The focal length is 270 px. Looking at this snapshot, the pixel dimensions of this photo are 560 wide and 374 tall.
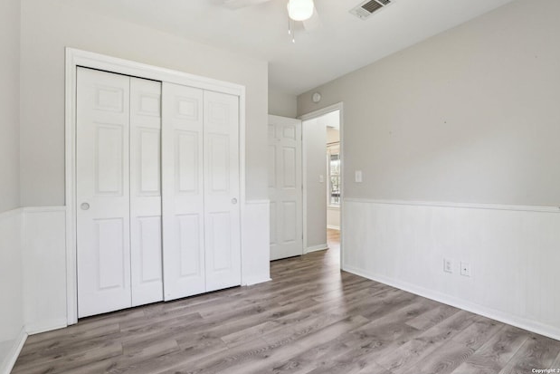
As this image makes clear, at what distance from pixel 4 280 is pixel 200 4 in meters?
2.32

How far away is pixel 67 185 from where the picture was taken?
210 centimetres

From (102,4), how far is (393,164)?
3053 mm

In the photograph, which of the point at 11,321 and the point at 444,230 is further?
the point at 444,230

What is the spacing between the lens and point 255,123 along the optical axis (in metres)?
3.05

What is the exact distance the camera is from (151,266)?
8.12 feet

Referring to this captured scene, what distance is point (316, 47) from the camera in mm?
2810

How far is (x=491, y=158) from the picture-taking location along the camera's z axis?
2.23 meters

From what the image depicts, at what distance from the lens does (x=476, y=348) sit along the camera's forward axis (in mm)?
1792

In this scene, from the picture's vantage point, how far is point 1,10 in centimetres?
162

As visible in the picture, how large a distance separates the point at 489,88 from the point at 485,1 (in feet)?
2.19

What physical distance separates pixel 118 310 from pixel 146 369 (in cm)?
96

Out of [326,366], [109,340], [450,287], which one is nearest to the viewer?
[326,366]

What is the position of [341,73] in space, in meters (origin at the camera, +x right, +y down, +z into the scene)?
(0.80, -1.47, 3.47)

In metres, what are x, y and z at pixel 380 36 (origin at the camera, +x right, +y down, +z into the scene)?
(0.98, -1.47, 2.60)

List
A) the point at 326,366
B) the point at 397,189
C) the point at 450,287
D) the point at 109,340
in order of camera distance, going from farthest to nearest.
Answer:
the point at 397,189 → the point at 450,287 → the point at 109,340 → the point at 326,366

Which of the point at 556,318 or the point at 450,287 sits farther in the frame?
the point at 450,287

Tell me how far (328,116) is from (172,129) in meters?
3.42

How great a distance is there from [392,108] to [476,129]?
0.88 m

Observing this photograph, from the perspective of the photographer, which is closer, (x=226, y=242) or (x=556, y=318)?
(x=556, y=318)

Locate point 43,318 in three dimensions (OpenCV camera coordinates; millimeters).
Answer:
(-1781, 989, 2023)

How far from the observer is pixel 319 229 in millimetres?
4572

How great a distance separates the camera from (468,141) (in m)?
2.36
